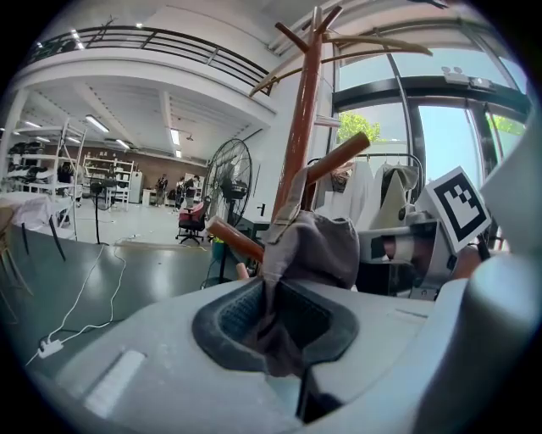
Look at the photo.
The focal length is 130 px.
The direct distance between the grey cap @ (319, 246) and the point at (251, 130) works out to 303 cm.
The point at (174, 136) and the grey cap @ (319, 246) differ in depth, and the closer of them is the grey cap @ (319, 246).
A string stretched from the point at (200, 263) to the point at (358, 204) would measure 205 cm.
